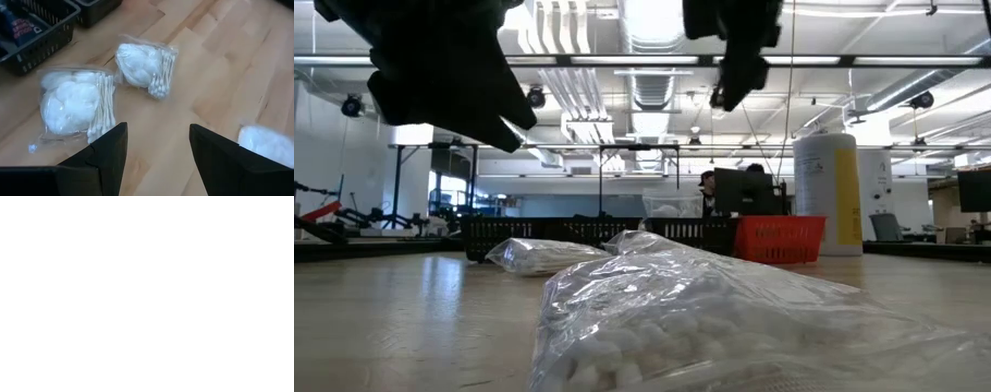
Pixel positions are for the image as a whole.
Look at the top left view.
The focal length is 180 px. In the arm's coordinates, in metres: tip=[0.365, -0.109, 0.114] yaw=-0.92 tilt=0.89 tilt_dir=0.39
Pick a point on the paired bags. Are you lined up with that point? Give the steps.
Paired bags: pixel (76, 103)
Going straight down, the gripper lands at: (124, 159)
Gap right in the picture ~ -0.059 m
Gap up in the picture ~ 0.051 m
Picture right, in the arm's axes = (cos(yaw), sin(yaw)) = (cos(-0.92), sin(-0.92)) = (0.606, -0.796)
Picture up, in the arm's axes = (-sin(yaw), cos(yaw)) = (0.796, 0.606)
Move = gap right * picture right + gap up * picture up = -0.059 * (0.606, -0.796) + 0.051 * (0.796, 0.606) = (0.005, 0.078) m
Goal = tip + move = (0.365, -0.109) + (0.005, 0.078) = (0.370, -0.031) m
Length of the move = sqrt(0.005**2 + 0.078**2) = 0.078 m
Lined up (within 0.02 m)? 0.078 >= 0.02, so no
